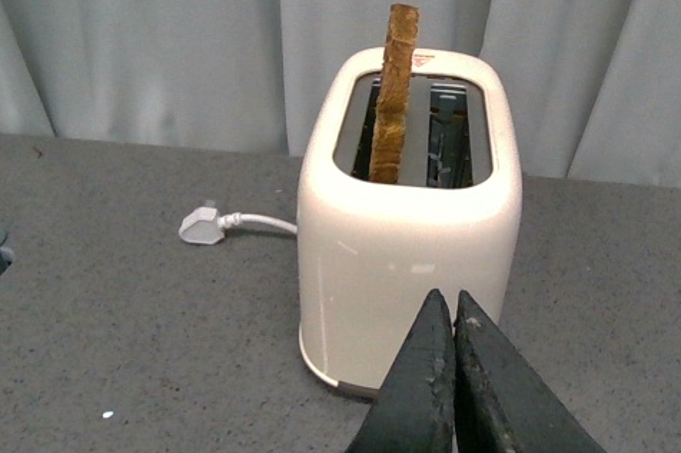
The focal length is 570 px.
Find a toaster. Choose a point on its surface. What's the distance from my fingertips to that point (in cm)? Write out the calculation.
Where the fingertips would meet: pixel (438, 327), depth ≈ 10.2 cm
Toaster: pixel (378, 245), depth ≈ 29.5 cm
Forward = object depth - fingertip depth = 29.5 - 10.2 = 19.3 cm
Right of the fingertips ≈ -1.4 cm
Down from the fingertips ≈ -0.2 cm
Straight-line distance = √(forward² + right² + down²) = √(19.3² + (-1.4)² + (-0.2)²) = 19.4 cm
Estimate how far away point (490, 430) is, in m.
0.072
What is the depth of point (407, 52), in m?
0.278
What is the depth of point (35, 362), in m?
0.398
